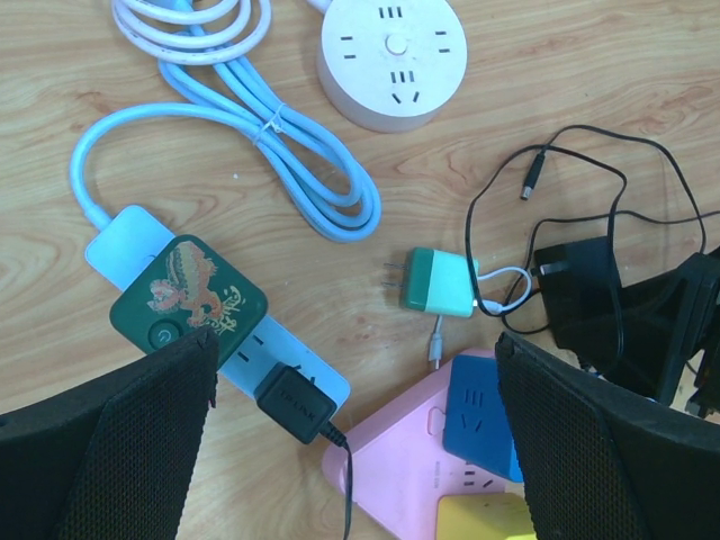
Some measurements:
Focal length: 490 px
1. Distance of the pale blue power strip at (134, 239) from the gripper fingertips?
18.8cm
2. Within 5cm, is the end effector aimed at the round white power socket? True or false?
True
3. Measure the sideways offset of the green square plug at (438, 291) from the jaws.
Right by 5.1cm
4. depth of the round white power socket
31.9cm
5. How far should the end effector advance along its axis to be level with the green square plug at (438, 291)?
11.2cm
